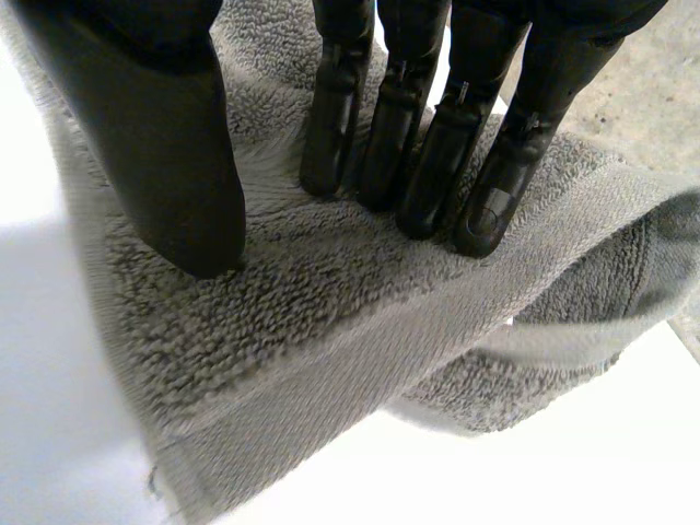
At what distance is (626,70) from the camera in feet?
1.664

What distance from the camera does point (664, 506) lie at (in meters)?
0.323

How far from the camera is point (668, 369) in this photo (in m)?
0.443

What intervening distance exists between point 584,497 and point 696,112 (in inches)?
17.39

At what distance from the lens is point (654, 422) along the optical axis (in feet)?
1.221

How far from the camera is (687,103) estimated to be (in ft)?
1.571

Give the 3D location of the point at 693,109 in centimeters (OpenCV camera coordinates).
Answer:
(38.8, -16.6, 47.7)

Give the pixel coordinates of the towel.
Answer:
[329,307]

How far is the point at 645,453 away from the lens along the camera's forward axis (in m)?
0.342

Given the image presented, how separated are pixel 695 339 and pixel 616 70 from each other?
33.8cm

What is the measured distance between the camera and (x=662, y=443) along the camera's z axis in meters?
0.363

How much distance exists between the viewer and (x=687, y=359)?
19.27 inches

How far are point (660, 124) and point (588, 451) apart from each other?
0.402 metres

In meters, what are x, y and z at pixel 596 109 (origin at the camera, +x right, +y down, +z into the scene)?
(0.312, -0.186, 0.532)

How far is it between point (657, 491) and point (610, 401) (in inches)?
2.73
